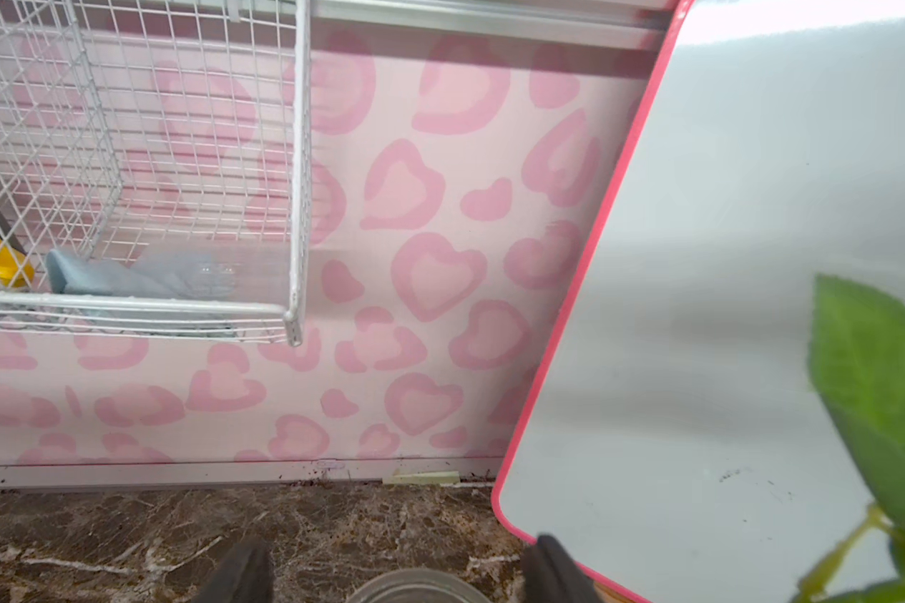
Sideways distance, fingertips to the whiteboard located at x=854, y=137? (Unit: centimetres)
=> right by 21.9 centimetres
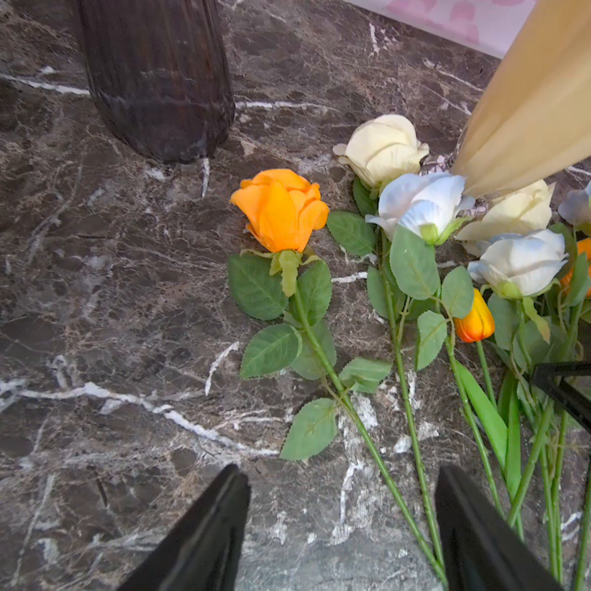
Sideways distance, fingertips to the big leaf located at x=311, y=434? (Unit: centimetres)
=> left by 2.3 centimetres
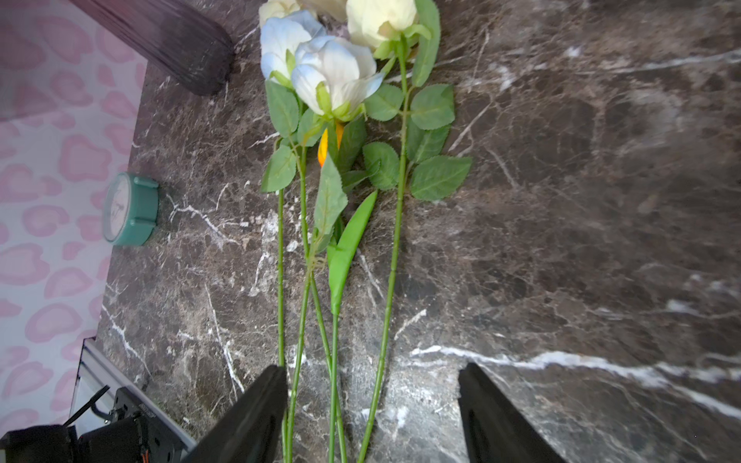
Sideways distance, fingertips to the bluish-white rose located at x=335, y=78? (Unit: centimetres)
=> left by 2.8 centimetres
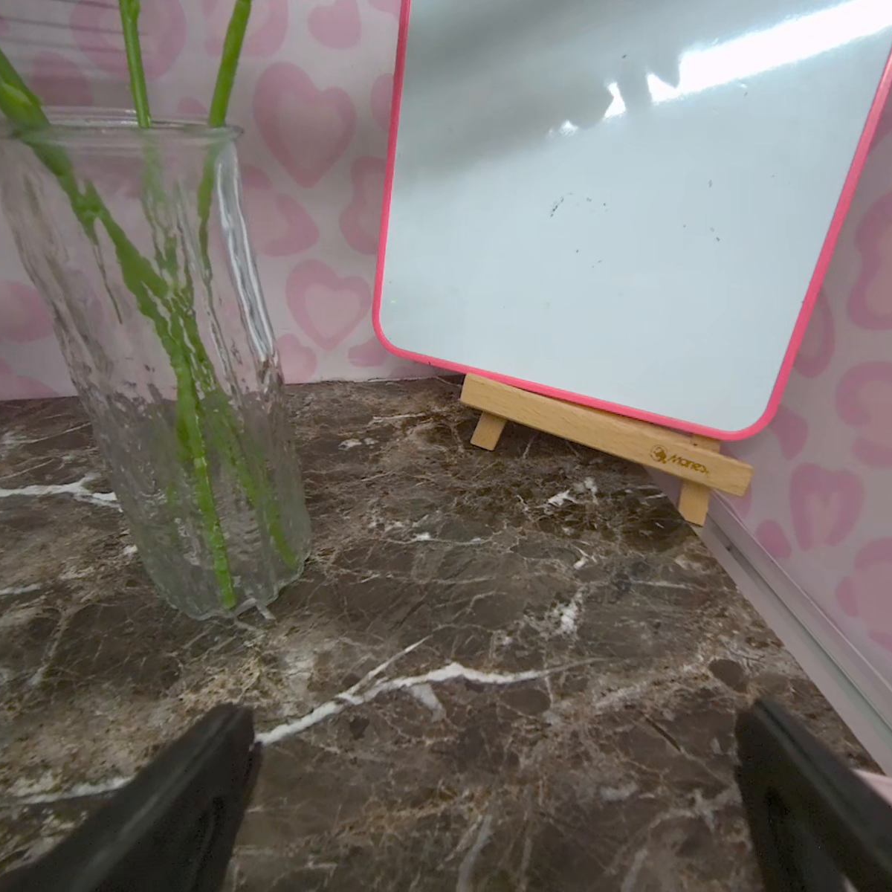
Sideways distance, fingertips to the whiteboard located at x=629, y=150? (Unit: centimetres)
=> right by 8.2 centimetres
